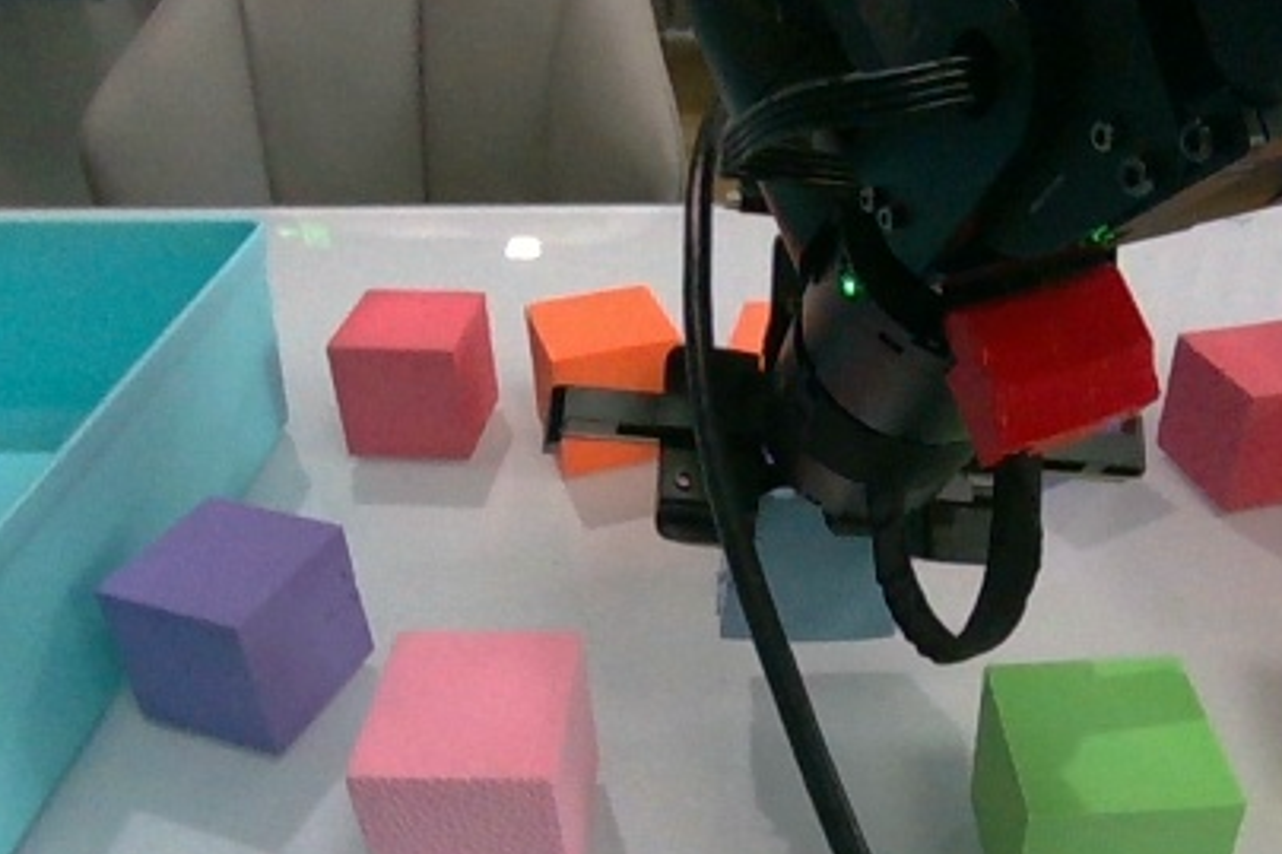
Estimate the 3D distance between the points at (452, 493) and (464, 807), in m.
0.251
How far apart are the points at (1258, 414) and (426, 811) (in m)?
0.370
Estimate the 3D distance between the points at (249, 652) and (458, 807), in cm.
11.0
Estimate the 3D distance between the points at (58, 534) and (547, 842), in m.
0.192
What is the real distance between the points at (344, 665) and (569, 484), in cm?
16.0
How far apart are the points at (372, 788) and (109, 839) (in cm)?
13.6
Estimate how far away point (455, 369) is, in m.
0.573
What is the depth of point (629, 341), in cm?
57.1
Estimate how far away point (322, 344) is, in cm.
58.8
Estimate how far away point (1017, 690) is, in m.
0.390
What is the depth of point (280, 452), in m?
0.587
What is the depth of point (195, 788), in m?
0.421
